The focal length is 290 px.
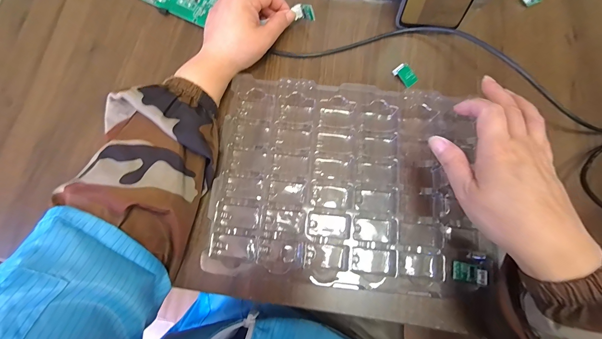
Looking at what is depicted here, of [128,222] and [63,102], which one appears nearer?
[128,222]

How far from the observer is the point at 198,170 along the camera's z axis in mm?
282

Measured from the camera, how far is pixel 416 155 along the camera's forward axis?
30.8 cm

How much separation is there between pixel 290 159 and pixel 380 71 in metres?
0.153

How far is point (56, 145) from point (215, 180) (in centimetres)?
19.2

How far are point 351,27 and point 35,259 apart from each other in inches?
14.76

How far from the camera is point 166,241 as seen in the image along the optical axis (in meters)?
0.271

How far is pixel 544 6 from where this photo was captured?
0.357 metres

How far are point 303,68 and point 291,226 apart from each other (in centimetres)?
18.6

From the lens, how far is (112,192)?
0.234 meters

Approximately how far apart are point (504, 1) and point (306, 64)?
0.870 feet

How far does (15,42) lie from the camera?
0.348 meters

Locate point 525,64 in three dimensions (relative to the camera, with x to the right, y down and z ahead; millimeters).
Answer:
(269, -126, 342)

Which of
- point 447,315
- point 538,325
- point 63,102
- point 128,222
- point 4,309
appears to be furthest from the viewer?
point 63,102

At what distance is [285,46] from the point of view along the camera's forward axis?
347 millimetres

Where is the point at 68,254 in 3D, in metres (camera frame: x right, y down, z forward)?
(-0.165, 0.061, 0.204)

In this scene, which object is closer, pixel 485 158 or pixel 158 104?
pixel 485 158

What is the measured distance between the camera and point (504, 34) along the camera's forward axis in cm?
35.3

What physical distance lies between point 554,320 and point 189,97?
1.081ft

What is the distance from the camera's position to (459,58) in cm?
34.1

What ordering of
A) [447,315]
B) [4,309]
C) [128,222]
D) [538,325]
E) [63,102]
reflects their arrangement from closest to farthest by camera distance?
[4,309] < [538,325] < [128,222] < [447,315] < [63,102]

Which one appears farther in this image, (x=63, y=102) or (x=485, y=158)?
(x=63, y=102)

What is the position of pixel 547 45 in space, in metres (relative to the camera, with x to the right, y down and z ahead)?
(0.296, -0.149, 0.343)
